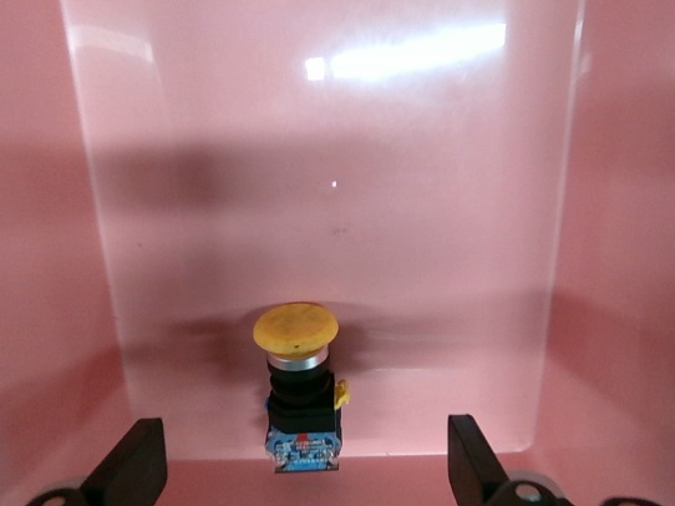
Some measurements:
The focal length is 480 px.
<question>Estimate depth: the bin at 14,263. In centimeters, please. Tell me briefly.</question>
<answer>Maybe 18.0 cm.</answer>
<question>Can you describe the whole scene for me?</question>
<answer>A push-button switch with a yellow mushroom-shaped cap and a black body sits in a glossy pink container. Two black gripper fingers reach in at the bottom of the view, and a bright light reflects off the pink surface near the top.</answer>
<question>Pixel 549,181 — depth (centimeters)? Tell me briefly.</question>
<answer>Depth: 21.9 cm.</answer>
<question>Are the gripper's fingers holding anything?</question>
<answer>No, they're empty.</answer>
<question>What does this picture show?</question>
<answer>It shows a yellow-topped push-button switch lying in a shiny pink bin, with a black gripper's fingers at the bottom edge.</answer>
